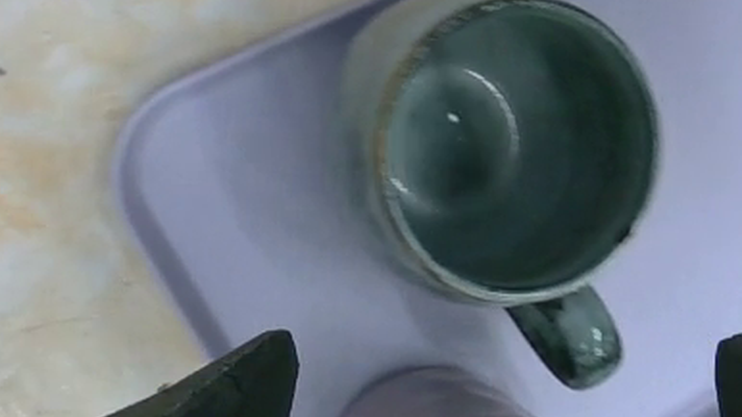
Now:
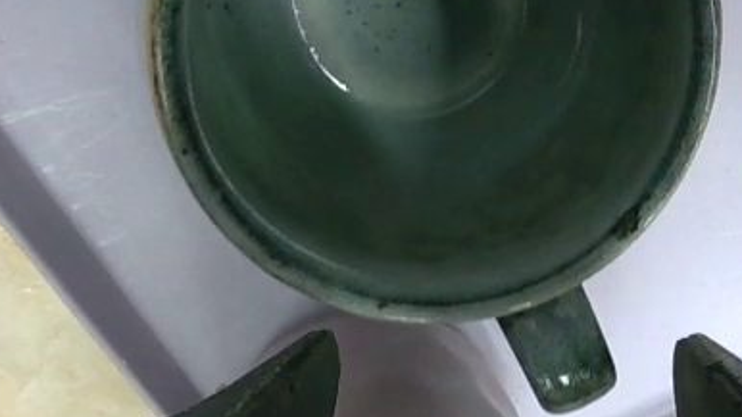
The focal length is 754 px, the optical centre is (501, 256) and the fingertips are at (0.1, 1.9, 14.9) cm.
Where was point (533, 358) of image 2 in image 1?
[567, 331]
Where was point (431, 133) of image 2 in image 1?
[467, 231]
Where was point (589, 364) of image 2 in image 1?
[607, 339]
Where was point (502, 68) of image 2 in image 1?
[510, 186]
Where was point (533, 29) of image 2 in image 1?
[528, 158]
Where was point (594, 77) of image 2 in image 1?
[576, 177]
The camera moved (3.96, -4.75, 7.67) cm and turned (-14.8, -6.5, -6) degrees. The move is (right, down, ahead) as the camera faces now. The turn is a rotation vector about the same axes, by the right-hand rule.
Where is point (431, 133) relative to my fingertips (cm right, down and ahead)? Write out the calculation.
In image 1: (467, 231)
Lens distortion: small
Corrected for the turn = (467, 231) rotated by (14.8, 6.5, 6) degrees = (567, 31)
Parallax in x = 567 - 431 = 136 px
Pixels from centre = 567 - 501 = 66 px
Depth = (focal length × move right - pixels from centre × move ahead) / parallax = (754 × 3.96 - 66 × 7.67) / 136 = (2985.84 - 506.22) / 136 = 2479.62 / 136 = 18.2 cm
Right of the camera = (x - centre x) × depth / focal length = (431 - 501) × 18.2 / 754 = -1.7 cm
Down from the camera = (y - centre y) × depth / focal length = (133 - 256) × 18.2 / 754 = -3.0 cm
Offset = (right, down, depth) - fingertips = (-1.7, -3.0, 18.2) - (0.1, 1.9, 14.9) = (-1.8, -4.9, 3.3) cm
Would the fingertips close on that exact spot? no
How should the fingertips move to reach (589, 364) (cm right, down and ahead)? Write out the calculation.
In image 1: (607, 339)
Lens distortion: small
Corrected for the turn = (607, 339) rotated by (14.8, 6.5, 6) degrees = (698, 158)
Parallax in y = 158 - 364 = -206 px
Pixels from centre = 158 - 256 = -98 px
Depth = (focal length × move down - pixels from centre × move ahead) / parallax = (754 × (-4.75) - (-98) × 7.67) / (-206) = (-3581.5 - (-751.66)) / (-206) = -2829.84 / (-206) = 13.7 cm
Right of the camera = (x - centre x) × depth / focal length = (589 - 501) × 13.7 / 754 = 1.6 cm
Down from the camera = (y - centre y) × depth / focal length = (364 - 256) × 13.7 / 754 = 2.0 cm
Offset = (right, down, depth) - fingertips = (1.6, 2.0, 13.7) - (0.1, 1.9, 14.9) = (1.5, 0.1, -1.2) cm
Would the fingertips close on that exact spot? yes
